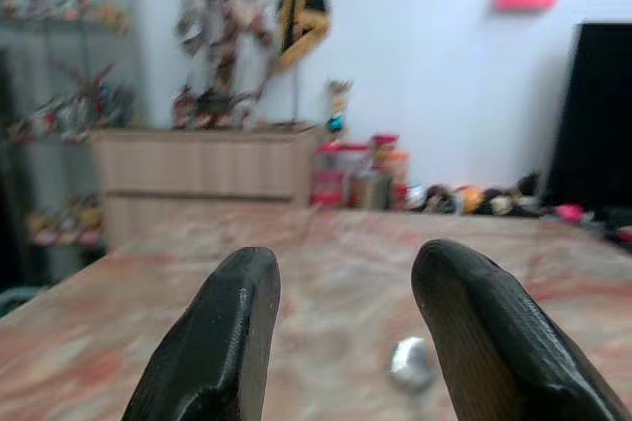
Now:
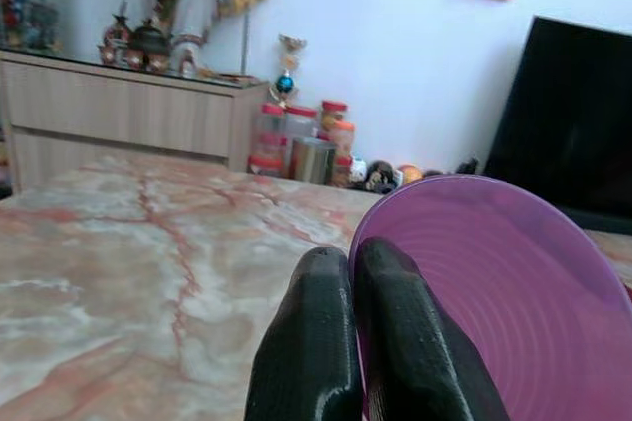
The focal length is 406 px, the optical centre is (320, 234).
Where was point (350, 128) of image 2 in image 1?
[403, 157]
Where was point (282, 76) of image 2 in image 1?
[331, 118]
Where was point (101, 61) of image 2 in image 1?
[173, 127]
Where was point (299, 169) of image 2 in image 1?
[359, 201]
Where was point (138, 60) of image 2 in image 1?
[205, 122]
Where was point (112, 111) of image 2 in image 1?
[188, 168]
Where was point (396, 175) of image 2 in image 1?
[453, 198]
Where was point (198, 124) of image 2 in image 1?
[263, 170]
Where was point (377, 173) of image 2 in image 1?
[435, 197]
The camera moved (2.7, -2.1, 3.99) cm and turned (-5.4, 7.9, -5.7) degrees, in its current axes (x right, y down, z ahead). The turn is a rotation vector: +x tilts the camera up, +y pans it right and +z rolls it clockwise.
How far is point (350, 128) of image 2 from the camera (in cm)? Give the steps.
In image 1: (403, 157)
Lens distortion: small
Corrected for the turn = (403, 157) rotated by (5.4, -7.9, 5.7) degrees = (356, 124)
Shift in x = 356 - 350 = 6 px, too small to triangulate
Estimated depth ≈ 142.8 cm
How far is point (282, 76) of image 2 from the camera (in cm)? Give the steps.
In image 1: (331, 118)
Lens distortion: small
Corrected for the turn = (331, 118) rotated by (5.4, -7.9, 5.7) degrees = (288, 74)
Shift in x = 288 - 282 = 6 px, too small to triangulate
Estimated depth ≈ 148.8 cm
